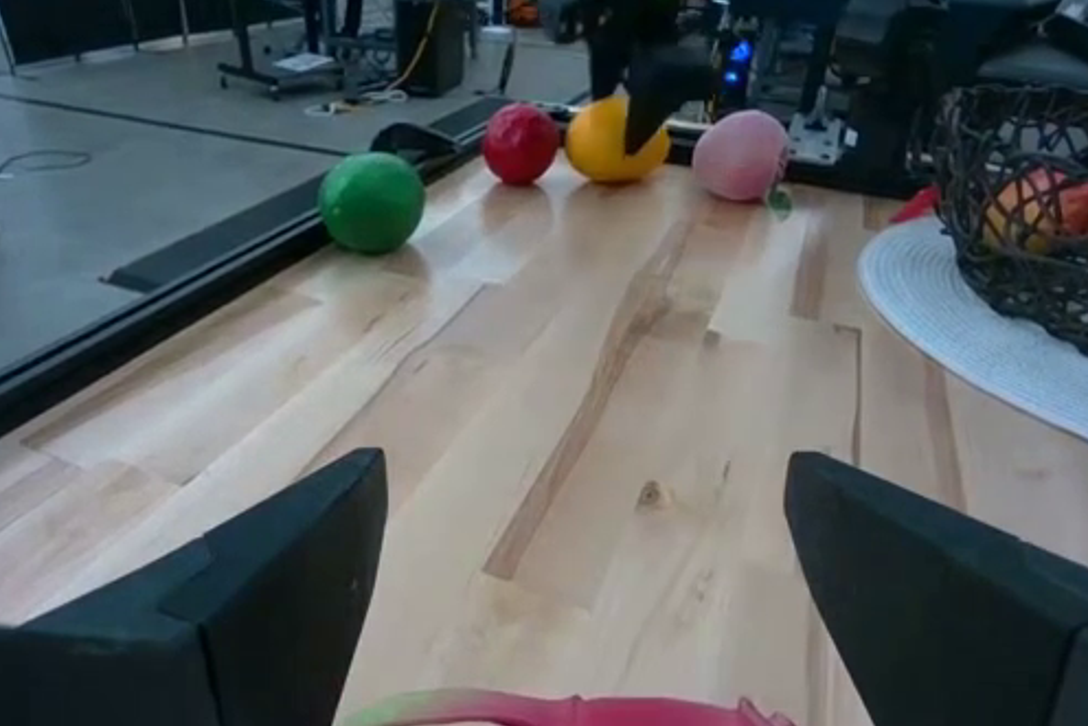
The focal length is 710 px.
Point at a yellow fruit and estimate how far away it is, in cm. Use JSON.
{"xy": [599, 161], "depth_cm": 62.3}
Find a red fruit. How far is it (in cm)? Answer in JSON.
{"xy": [523, 141], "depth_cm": 60.4}
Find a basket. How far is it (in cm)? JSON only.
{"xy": [1078, 174], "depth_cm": 38.2}
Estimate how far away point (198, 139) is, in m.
3.082
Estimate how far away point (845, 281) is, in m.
0.491
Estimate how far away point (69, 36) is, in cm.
368.4
